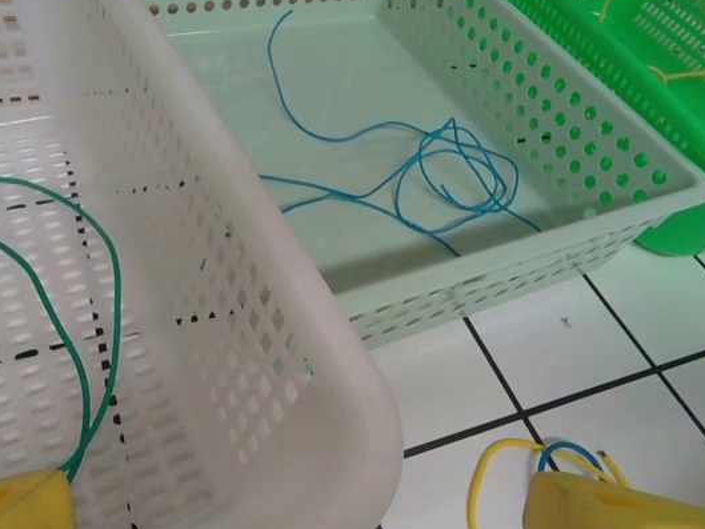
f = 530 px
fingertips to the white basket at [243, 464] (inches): 5.3
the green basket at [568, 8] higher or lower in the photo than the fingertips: higher
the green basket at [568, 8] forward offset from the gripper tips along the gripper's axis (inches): 12.7
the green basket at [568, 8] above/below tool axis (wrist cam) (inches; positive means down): -3.7
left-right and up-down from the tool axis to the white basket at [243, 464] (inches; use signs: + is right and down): (-0.9, +3.4)
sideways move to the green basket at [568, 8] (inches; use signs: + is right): +6.9
